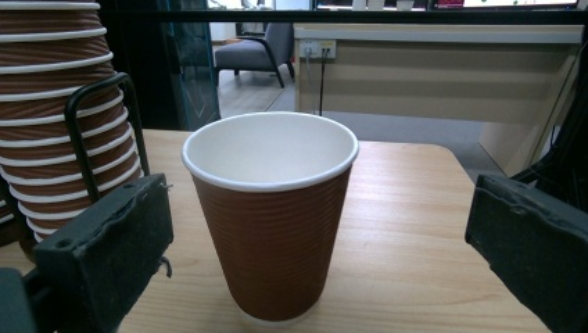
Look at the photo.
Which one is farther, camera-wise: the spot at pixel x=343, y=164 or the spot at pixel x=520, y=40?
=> The spot at pixel x=520, y=40 is further.
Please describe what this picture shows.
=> A brown paper cup with a white interior stands on a light wooden table between two dark gripper jaws, with a stack of similar cups on the left and an office-like area in the background.
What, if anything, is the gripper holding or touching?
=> Nothing; the jaws are open.
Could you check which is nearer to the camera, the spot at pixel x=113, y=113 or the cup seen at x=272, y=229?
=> The cup seen at x=272, y=229 sits closer.
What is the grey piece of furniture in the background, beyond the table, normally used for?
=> It is a chair, which is normally used for sitting.
